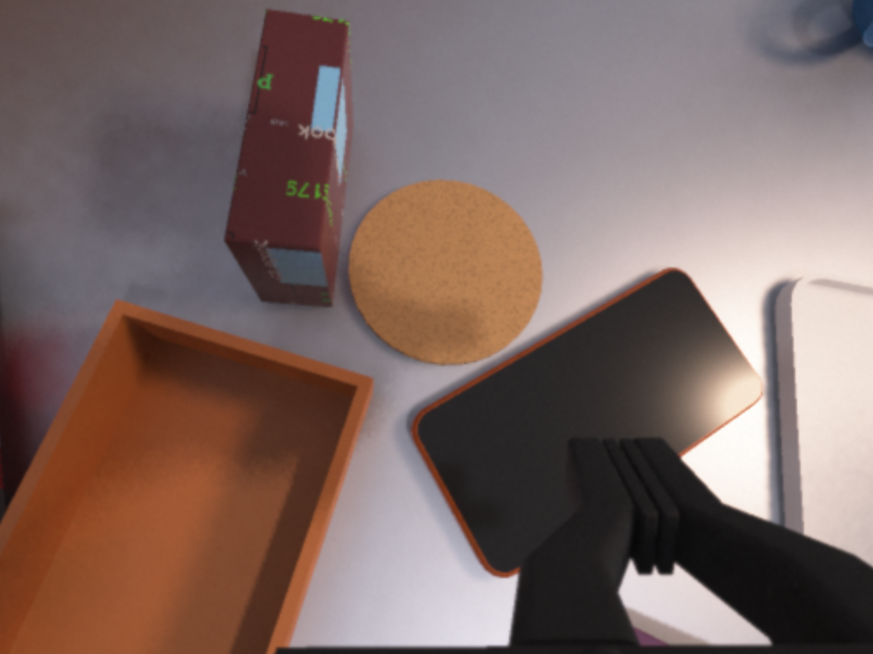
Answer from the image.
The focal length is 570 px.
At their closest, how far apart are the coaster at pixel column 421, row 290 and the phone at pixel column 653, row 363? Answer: Around 0.5 centimetres
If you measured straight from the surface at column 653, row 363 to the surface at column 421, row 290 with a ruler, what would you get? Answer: Around 10.4 centimetres
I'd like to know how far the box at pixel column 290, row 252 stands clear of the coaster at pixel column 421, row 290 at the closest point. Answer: Around 0.5 centimetres
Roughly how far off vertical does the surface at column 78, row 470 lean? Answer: Around 0°
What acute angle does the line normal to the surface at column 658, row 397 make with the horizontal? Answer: Around 90°
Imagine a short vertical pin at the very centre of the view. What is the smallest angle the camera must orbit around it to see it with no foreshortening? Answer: Around 74°
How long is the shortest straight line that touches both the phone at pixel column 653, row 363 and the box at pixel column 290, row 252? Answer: Around 5.6 centimetres
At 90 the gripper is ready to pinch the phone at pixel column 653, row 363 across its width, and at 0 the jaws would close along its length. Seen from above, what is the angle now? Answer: Around 30°
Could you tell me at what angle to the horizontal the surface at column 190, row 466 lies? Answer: Around 0°
